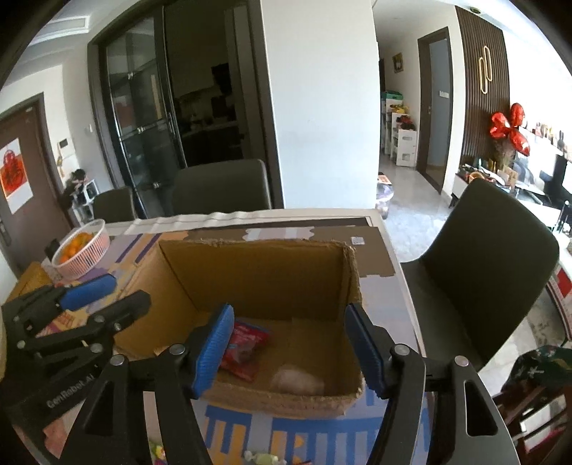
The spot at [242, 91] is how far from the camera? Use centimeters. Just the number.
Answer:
120.1
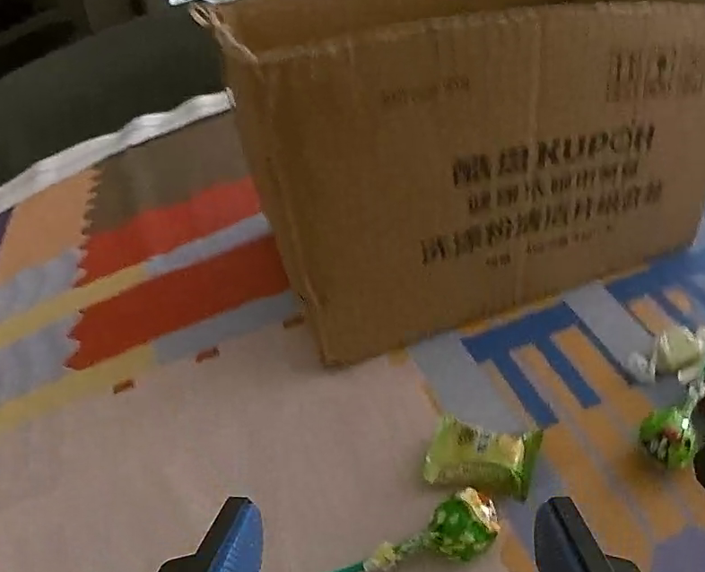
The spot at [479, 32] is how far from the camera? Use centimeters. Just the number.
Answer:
17.2
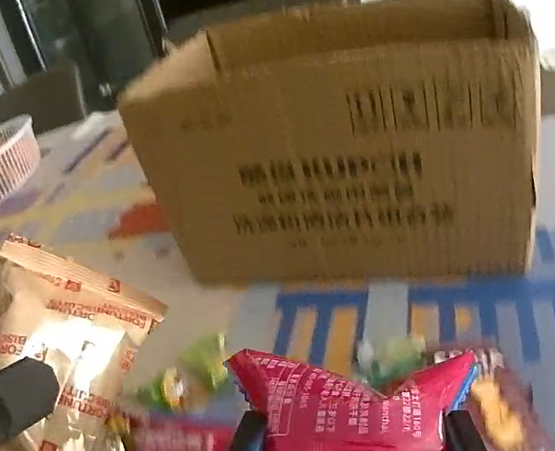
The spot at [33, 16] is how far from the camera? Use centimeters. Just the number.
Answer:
177.8
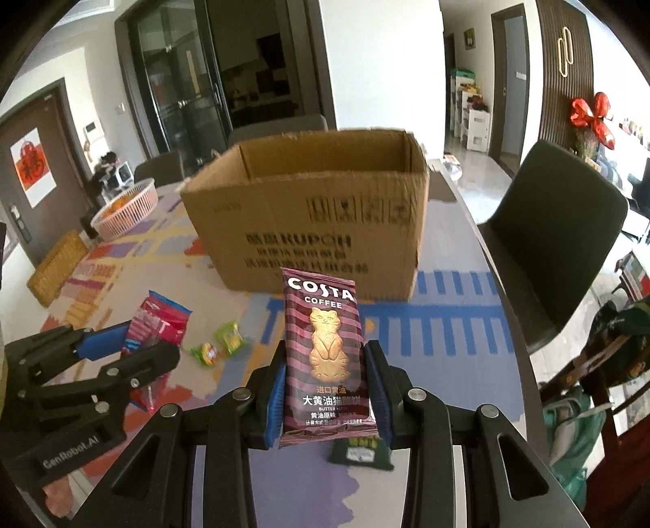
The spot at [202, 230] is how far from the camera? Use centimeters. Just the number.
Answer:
23.9
